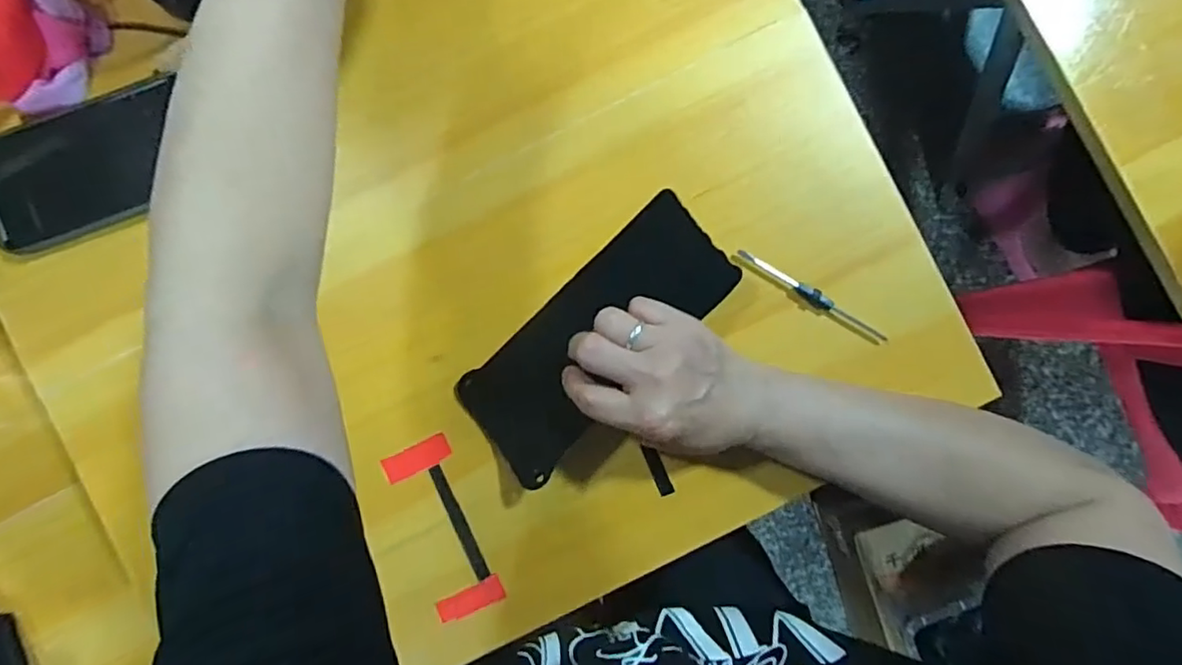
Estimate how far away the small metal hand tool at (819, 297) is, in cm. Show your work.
Edge pixels: (736, 251), (886, 342)
Real span parallel to the image plane ≈ 11.9 cm
Span in the image = √((886 - 736)² + (342 - 251)²) = 175 px
Focal length ≈ 600 px
Distance from the camera = focal length · real span / span in the image = 600 · 11.9 / 175 = 40.8 cm
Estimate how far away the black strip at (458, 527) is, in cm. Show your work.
Edge pixels: (433, 466), (485, 579)
Real span parallel to the image plane ≈ 8.5 cm
Span in the image = √((485 - 433)² + (579 - 466)²) = 124 px
Distance from the camera = focal length · real span / span in the image = 600 · 8.5 / 124 = 41.1 cm
